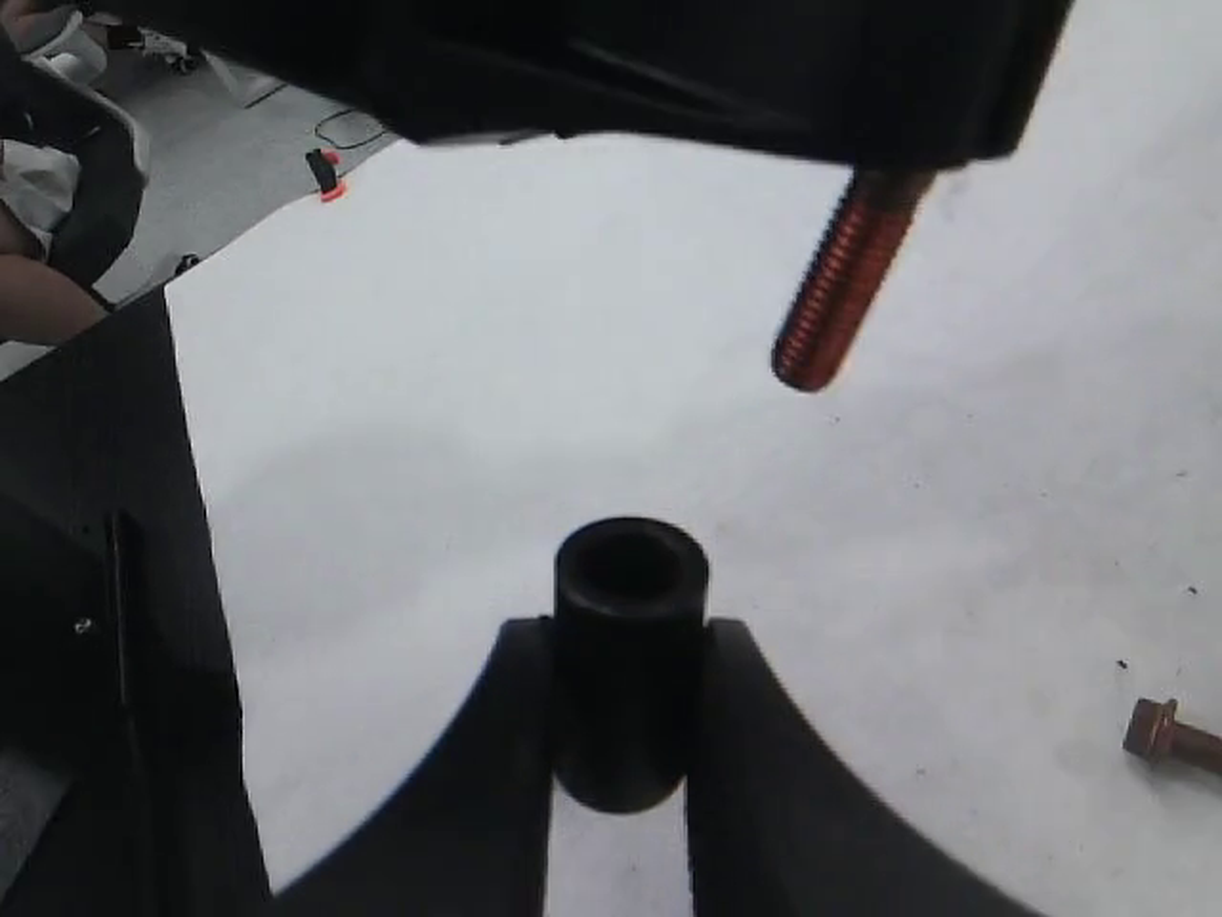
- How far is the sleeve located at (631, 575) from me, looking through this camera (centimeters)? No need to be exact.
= 11
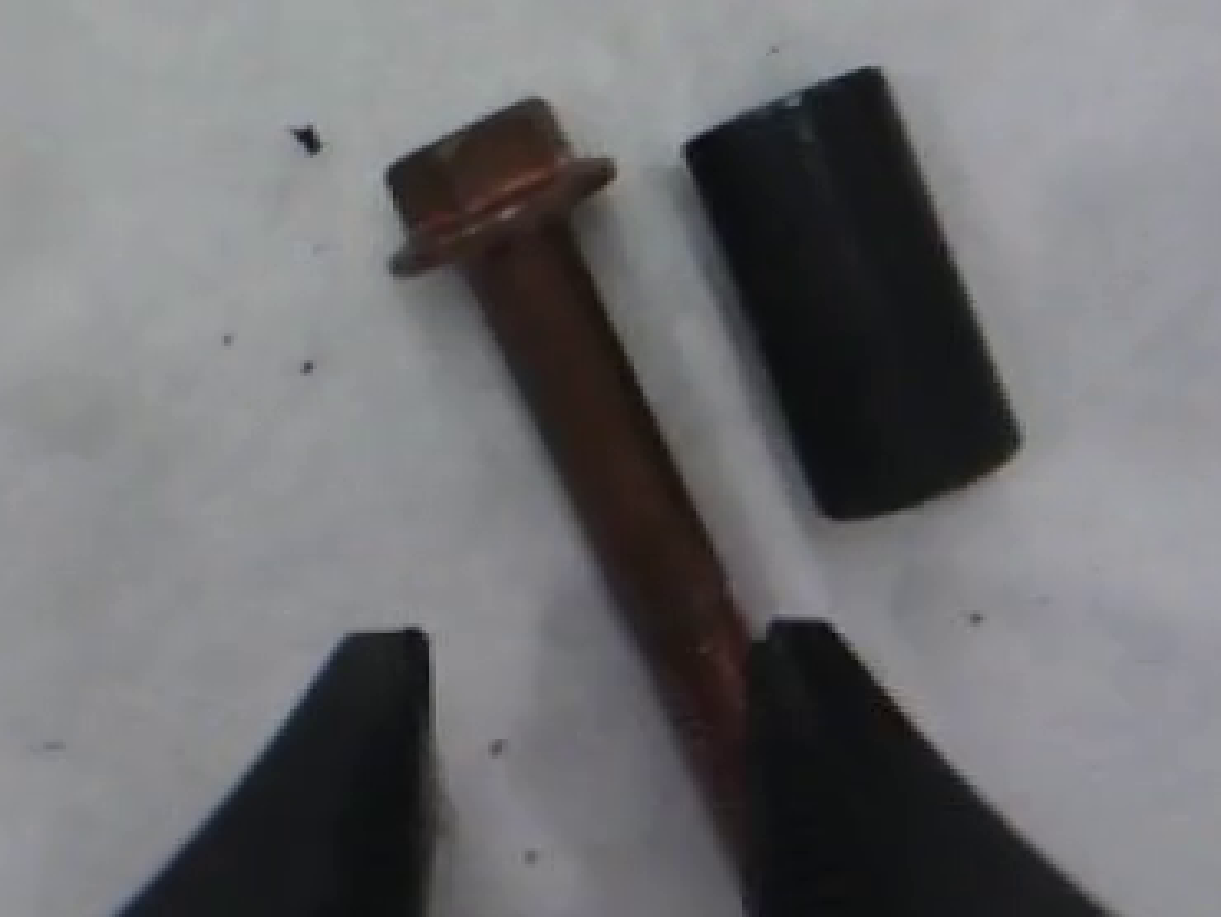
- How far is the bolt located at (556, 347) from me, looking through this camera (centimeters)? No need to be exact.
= 13
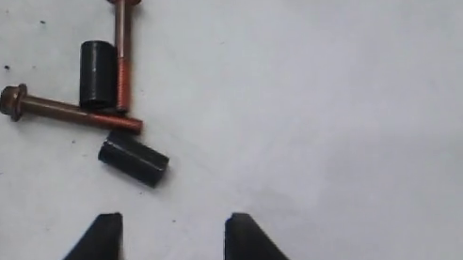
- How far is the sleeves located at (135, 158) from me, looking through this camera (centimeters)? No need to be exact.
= 24
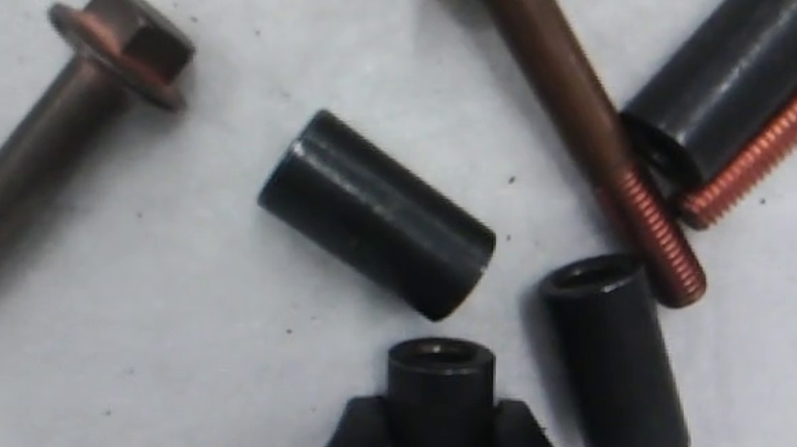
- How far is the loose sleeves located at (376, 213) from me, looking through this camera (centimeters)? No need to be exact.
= 10
